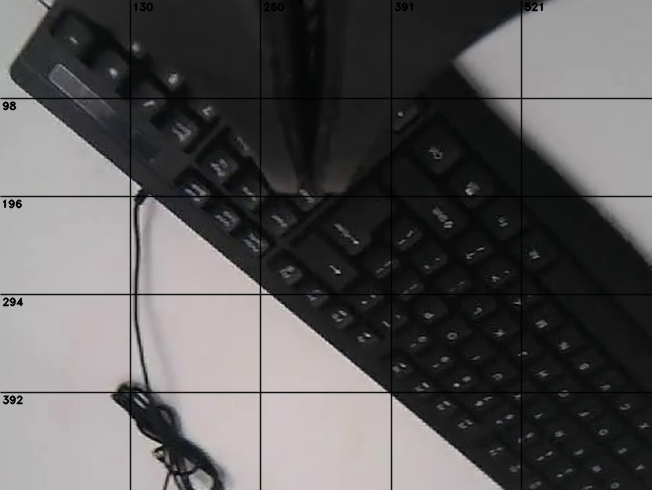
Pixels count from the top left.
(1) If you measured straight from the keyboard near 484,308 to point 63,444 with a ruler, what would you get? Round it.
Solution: Roughly 32 cm.
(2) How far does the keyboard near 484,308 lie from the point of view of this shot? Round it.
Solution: Roughly 34 cm.
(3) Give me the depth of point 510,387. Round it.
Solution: Roughly 37 cm.
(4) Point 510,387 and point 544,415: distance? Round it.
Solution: Roughly 3 cm.
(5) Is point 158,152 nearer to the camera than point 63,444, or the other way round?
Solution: Point 158,152.
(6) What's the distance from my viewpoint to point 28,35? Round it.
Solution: Roughly 32 cm.
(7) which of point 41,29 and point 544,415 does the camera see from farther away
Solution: Point 544,415.
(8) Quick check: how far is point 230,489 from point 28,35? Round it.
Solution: Roughly 32 cm.
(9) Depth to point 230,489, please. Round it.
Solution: Roughly 48 cm.
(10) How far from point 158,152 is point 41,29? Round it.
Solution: Roughly 7 cm.
